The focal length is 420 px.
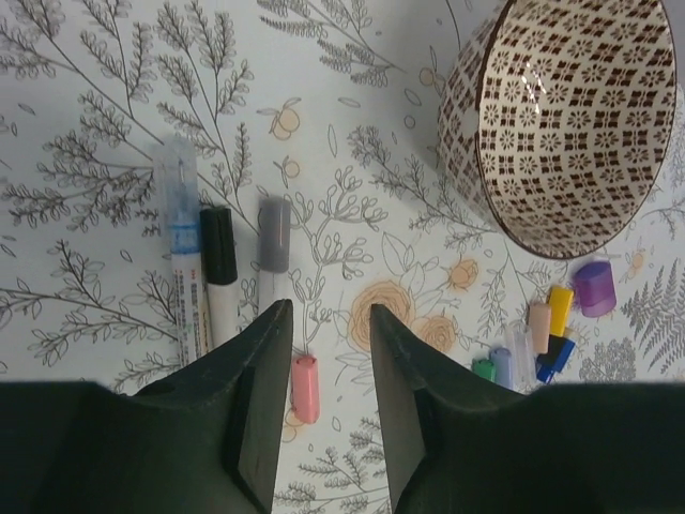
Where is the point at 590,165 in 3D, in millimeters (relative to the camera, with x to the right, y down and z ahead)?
(127, -47, 206)

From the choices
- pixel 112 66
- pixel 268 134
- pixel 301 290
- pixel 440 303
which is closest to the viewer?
pixel 112 66

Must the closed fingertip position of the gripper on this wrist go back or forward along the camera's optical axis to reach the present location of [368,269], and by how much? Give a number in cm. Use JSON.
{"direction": "forward", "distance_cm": 6.0}

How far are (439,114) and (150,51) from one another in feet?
0.38

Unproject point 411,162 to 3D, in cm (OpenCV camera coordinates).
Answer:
(3.8, -4.8, 20.6)

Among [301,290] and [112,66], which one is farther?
[301,290]

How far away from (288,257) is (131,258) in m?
0.06

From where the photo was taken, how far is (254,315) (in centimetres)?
18.9

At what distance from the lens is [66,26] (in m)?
0.14

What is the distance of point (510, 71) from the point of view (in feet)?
0.66

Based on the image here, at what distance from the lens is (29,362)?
0.15 metres

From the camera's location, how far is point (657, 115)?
189mm

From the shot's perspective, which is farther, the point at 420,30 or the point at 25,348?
the point at 420,30

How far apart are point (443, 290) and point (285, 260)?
9.5 centimetres

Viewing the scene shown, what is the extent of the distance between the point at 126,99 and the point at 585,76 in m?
0.20

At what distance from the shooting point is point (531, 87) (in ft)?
0.69

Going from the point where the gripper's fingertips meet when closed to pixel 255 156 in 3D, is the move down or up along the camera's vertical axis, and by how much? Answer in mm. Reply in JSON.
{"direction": "up", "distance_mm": 61}

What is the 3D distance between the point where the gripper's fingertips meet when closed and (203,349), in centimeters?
6.0

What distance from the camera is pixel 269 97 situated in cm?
17.1

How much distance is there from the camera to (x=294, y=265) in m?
0.19

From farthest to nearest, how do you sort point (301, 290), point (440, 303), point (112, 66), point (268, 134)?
point (440, 303) → point (301, 290) → point (268, 134) → point (112, 66)

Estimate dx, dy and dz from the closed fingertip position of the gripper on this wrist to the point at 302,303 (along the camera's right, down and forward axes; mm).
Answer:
(-14, 2, 48)

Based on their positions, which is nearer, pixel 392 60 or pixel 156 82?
pixel 156 82

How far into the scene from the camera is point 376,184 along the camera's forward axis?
20.1 centimetres

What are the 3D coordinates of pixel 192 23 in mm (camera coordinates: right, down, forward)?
(-53, -88, 154)

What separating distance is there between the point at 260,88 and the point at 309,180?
0.04 m

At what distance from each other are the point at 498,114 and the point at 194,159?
0.15 m
